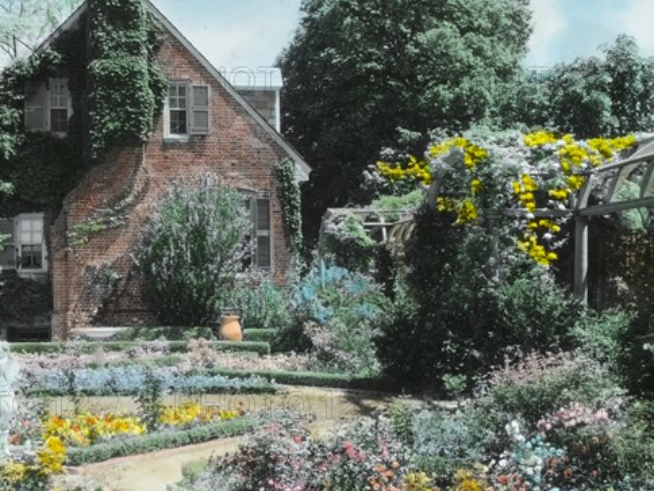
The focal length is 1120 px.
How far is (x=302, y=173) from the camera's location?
27.3m

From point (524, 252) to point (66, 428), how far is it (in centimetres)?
733

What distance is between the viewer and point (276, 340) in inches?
882

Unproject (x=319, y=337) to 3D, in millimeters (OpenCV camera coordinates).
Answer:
(-131, 1617, 19752)

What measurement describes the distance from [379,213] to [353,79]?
1002 cm

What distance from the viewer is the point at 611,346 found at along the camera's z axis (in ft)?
43.7

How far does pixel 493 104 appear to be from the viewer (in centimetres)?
3279

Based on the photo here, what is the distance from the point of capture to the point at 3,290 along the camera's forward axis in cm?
2547

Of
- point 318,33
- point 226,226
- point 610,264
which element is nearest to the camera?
point 610,264

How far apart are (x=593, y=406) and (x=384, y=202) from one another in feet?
56.6

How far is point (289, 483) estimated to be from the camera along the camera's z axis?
9.38 metres

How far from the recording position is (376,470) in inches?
357

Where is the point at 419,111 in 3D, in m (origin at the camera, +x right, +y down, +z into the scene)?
(2.75, -3.98, 33.50)

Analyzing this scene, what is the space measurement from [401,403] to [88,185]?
16.2 metres

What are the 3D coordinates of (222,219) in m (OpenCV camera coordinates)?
(-2.33, -0.57, 24.95)

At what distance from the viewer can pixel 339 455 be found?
9300mm

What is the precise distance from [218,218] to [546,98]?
10313 millimetres

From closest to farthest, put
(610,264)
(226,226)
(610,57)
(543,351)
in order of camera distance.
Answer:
1. (543,351)
2. (610,264)
3. (226,226)
4. (610,57)

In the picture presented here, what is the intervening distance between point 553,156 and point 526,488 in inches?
323

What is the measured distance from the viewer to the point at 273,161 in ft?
88.3

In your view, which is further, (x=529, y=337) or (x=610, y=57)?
(x=610, y=57)

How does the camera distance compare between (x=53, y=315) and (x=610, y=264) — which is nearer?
(x=610, y=264)

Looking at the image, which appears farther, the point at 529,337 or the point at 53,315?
the point at 53,315
